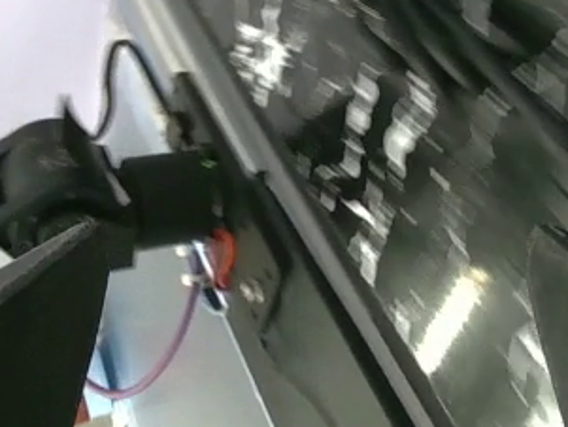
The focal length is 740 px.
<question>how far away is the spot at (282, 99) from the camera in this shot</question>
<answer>Around 42.3 cm</answer>
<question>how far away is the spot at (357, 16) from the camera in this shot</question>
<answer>Around 33.8 cm</answer>
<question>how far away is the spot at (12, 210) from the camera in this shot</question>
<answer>Around 41.5 cm</answer>
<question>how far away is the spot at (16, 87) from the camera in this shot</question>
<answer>Around 77.6 cm</answer>
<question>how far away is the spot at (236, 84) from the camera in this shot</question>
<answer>Around 47.7 cm</answer>
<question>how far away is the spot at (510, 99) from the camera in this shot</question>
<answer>Around 24.3 cm</answer>
